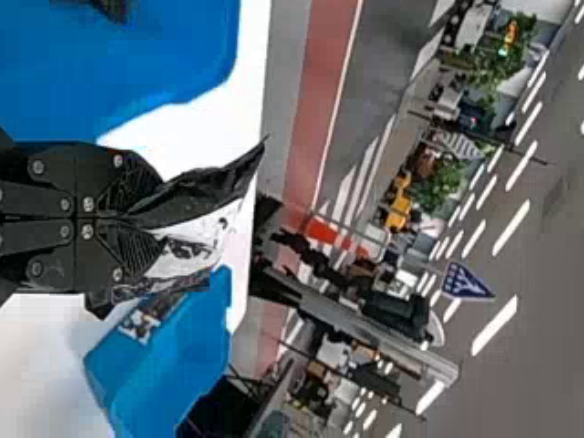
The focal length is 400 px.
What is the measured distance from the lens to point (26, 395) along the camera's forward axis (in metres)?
0.423

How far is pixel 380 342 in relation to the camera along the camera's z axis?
203.4 cm

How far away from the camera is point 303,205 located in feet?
13.589

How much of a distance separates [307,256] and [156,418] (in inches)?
60.13

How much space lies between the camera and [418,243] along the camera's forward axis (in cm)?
1234.4

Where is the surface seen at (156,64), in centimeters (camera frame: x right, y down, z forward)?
(-11.5, -13.0, 33.1)

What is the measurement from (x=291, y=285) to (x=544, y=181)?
5.863 meters

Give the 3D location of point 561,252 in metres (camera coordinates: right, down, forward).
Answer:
(3.148, 0.397, 4.589)

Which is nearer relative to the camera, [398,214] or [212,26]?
[212,26]

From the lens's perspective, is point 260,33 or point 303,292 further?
point 303,292

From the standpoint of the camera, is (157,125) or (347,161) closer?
(157,125)

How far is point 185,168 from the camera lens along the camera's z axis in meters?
0.506

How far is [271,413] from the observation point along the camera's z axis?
255.1 centimetres

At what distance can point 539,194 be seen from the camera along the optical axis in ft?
20.498

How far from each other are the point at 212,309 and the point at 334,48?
2910 mm

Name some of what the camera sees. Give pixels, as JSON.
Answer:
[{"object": "packet", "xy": [205, 207]}]

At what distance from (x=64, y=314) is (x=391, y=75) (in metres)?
5.476

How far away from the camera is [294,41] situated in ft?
7.622
